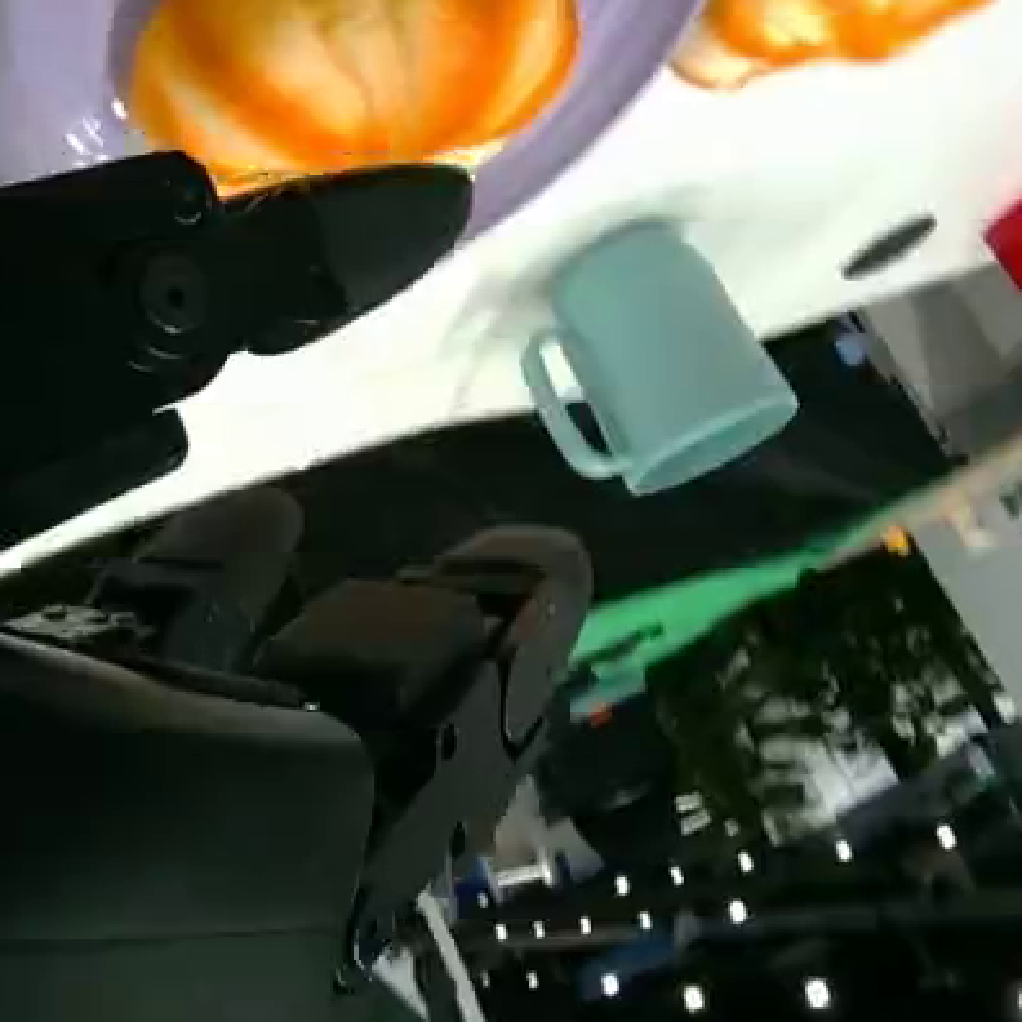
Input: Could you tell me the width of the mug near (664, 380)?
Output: Approx. 93mm
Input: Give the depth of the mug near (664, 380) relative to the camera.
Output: Approx. 400mm
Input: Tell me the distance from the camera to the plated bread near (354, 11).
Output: Approx. 193mm
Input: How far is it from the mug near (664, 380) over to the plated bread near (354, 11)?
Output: Approx. 241mm
